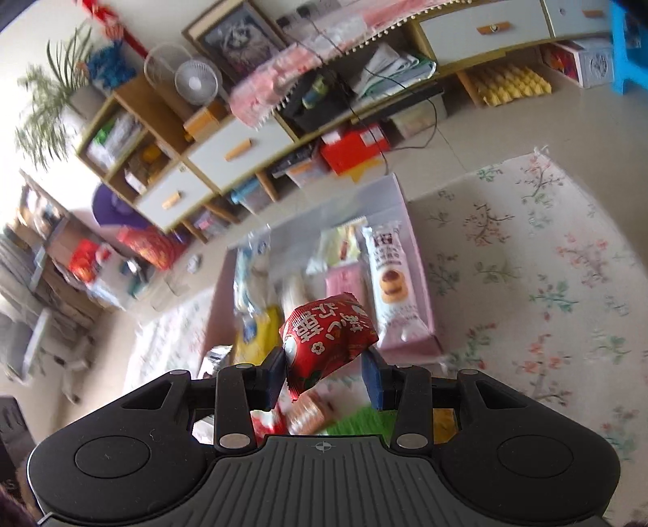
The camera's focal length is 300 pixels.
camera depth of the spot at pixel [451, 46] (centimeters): 64.6
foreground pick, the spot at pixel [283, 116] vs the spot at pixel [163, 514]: spot at pixel [163, 514]
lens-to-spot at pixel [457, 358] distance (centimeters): 21.7
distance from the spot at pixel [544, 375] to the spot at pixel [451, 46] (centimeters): 93.4
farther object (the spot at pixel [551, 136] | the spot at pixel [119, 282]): spot at pixel [119, 282]
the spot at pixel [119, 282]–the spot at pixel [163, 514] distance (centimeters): 194.6
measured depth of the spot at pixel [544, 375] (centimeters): 16.7
